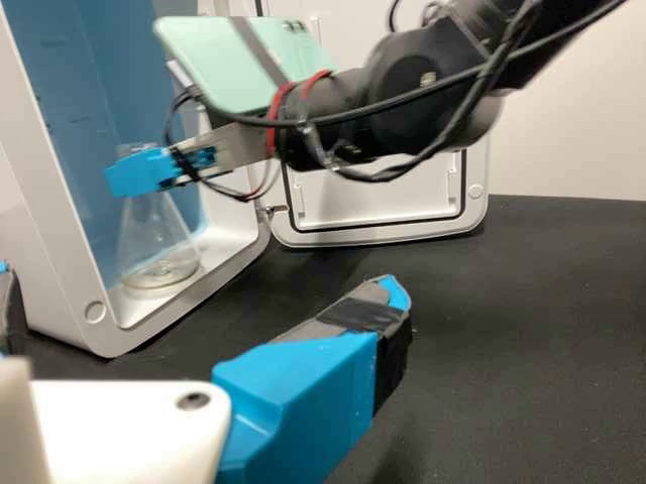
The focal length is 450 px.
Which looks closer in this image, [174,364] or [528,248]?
[174,364]

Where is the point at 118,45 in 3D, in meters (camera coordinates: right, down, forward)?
(-0.243, -0.238, 0.551)

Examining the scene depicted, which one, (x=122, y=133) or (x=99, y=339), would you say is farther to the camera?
(x=122, y=133)

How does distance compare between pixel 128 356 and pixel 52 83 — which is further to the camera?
pixel 52 83

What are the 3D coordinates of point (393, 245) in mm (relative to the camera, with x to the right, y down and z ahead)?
(91, 2, 563)

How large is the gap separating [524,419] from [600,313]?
0.152m

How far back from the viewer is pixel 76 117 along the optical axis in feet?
1.876

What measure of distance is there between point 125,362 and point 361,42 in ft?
1.280

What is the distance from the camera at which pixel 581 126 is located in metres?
0.598

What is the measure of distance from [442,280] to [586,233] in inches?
7.71

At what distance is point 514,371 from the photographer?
1.113 feet

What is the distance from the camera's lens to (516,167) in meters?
0.651

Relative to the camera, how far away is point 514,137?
2.085 ft

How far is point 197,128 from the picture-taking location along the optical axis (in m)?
0.542

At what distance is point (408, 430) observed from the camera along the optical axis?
300mm

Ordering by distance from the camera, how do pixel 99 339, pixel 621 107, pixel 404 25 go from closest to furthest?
pixel 99 339
pixel 404 25
pixel 621 107

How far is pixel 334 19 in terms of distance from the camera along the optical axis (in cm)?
47.0

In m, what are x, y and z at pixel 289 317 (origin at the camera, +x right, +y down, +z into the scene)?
(-0.031, 0.072, 0.442)

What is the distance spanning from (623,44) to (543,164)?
163 millimetres

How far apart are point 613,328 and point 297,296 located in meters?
0.282

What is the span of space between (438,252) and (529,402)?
241 mm

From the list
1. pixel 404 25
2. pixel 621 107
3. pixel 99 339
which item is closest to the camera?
pixel 99 339

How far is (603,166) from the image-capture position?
23.83 inches
